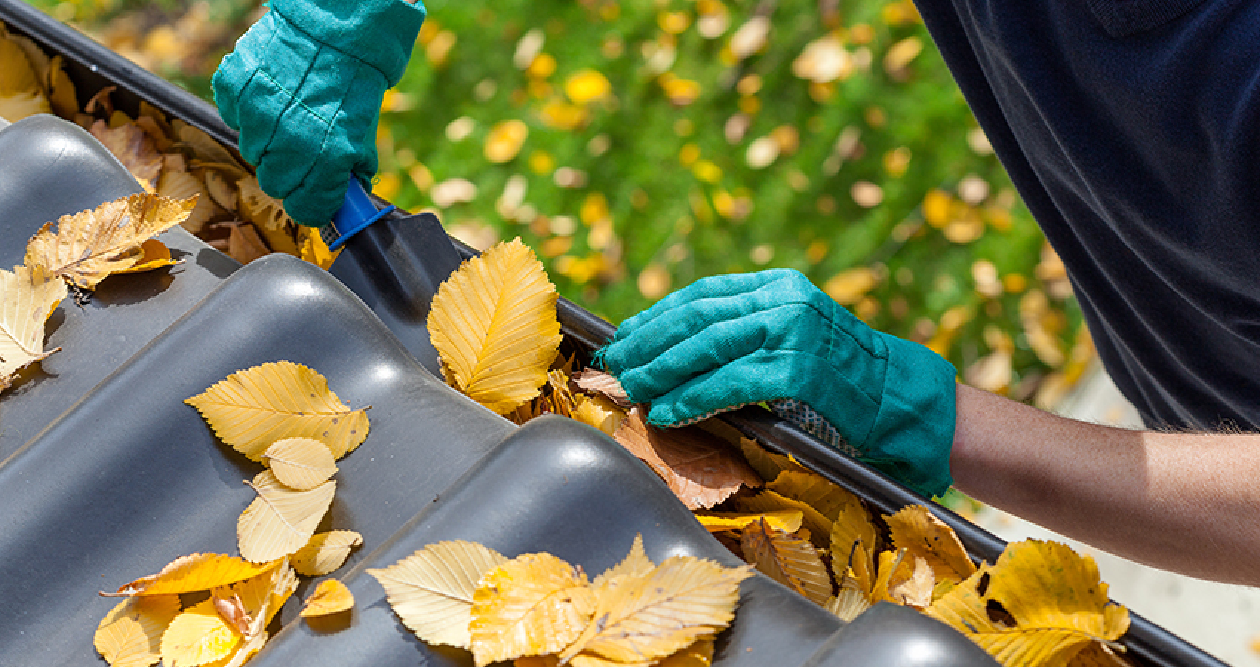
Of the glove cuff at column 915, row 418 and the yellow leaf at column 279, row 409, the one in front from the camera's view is the yellow leaf.
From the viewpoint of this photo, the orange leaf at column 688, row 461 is 23 in away.
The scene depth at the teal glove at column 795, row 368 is 23 in.
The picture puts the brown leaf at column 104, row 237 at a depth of 24 in.
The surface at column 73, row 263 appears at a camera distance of 24 in.
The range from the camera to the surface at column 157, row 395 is 21 in.
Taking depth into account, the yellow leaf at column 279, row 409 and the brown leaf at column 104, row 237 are 7 in apart.
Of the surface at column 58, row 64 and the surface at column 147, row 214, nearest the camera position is the surface at column 147, row 214.
